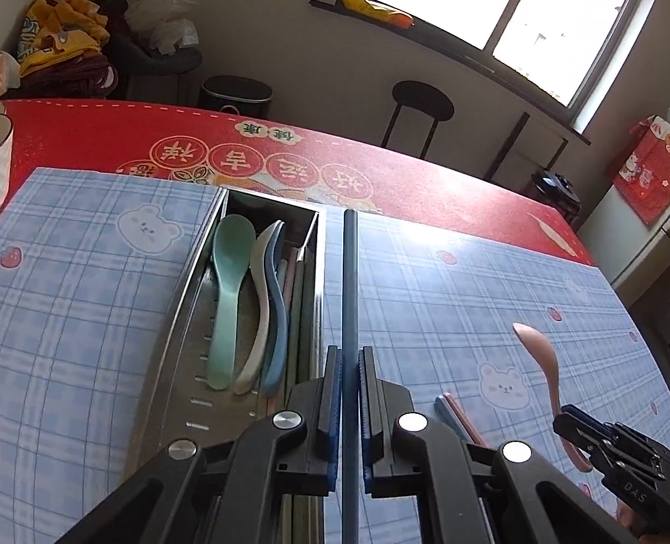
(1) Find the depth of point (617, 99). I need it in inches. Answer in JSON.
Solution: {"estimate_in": 46.1}
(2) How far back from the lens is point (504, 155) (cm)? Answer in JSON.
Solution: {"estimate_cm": 141.0}
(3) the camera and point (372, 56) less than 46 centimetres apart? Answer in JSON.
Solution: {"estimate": false}
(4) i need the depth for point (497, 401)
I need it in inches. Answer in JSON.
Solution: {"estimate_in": 10.3}
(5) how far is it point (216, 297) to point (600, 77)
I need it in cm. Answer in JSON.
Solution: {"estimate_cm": 208.3}
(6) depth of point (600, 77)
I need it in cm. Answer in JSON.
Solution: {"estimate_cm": 118.5}
